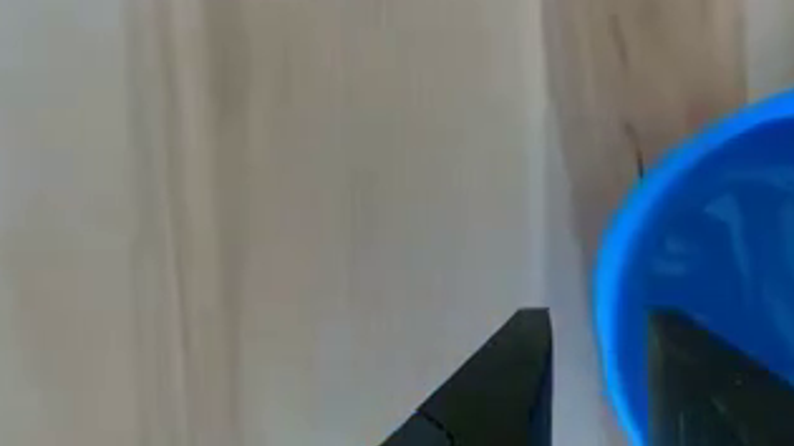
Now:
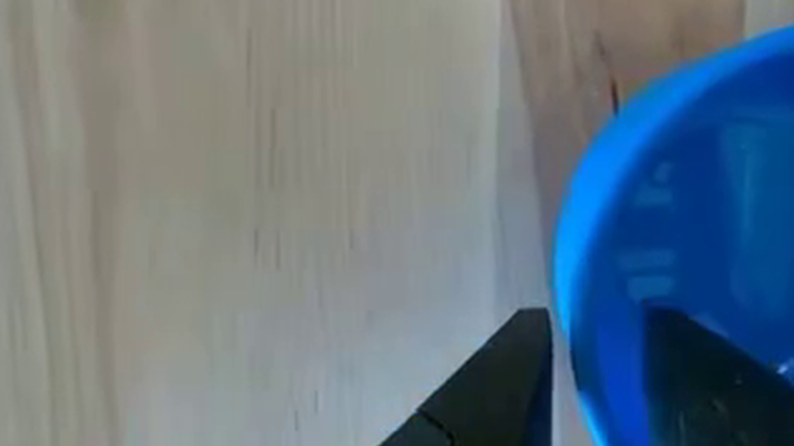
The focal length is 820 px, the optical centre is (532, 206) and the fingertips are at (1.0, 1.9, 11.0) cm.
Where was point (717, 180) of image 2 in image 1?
[731, 232]
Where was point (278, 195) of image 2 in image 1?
[368, 250]
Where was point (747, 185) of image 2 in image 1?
[756, 236]
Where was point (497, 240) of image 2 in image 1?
[546, 284]
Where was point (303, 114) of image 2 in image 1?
[388, 184]
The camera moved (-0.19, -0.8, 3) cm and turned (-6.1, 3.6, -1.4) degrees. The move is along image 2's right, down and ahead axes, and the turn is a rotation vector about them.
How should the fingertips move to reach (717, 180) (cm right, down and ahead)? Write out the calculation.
Match in image 1: (731, 232)
Lens distortion: small
With the camera's turn undone = (731, 232) rotated by (6.1, -3.6, 1.4) degrees = (678, 149)
Parallax in x = 678 - 717 = -39 px
Pixels from centre = 678 - 532 = 146 px
Depth = (focal length * move right - pixels from centre * move ahead) / parallax = (820 * (-0.19) - 146 * 3) / (-39) = (-155.8 - 438) / (-39) = -593.8 / (-39) = 15.2 cm
Right of the camera = (x - centre x) * depth / focal length = (717 - 532) * 15.2 / 820 = 3.4 cm
Down from the camera = (y - centre y) * depth / focal length = (180 - 206) * 15.2 / 820 = -0.5 cm
Offset = (right, down, depth) - fingertips = (3.4, -0.5, 15.2) - (1.0, 1.9, 11.0) = (2.4, -2.4, 4.2) cm
Between the fingers? no
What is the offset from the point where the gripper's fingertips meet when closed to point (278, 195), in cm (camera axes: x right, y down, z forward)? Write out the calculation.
Match in image 1: (368, 250)
Lens distortion: small
With the camera's turn undone = (368, 250) rotated by (6.1, -3.6, 1.4) degrees = (314, 158)
Parallax in y = 158 - 195 = -37 px
Pixels from centre = 158 - 206 = -48 px
Depth = (focal length * move down - pixels from centre * move ahead) / parallax = (820 * (-0.8) - (-48) * 3) / (-37) = (-656 - (-144)) / (-37) = -512 / (-37) = 13.8 cm
Right of the camera = (x - centre x) * depth / focal length = (278 - 532) * 13.8 / 820 = -4.3 cm
Down from the camera = (y - centre y) * depth / focal length = (195 - 206) * 13.8 / 820 = -0.2 cm
Offset = (right, down, depth) - fingertips = (-4.3, -0.2, 13.8) - (1.0, 1.9, 11.0) = (-5.3, -2.1, 2.8) cm
Between the fingers? no
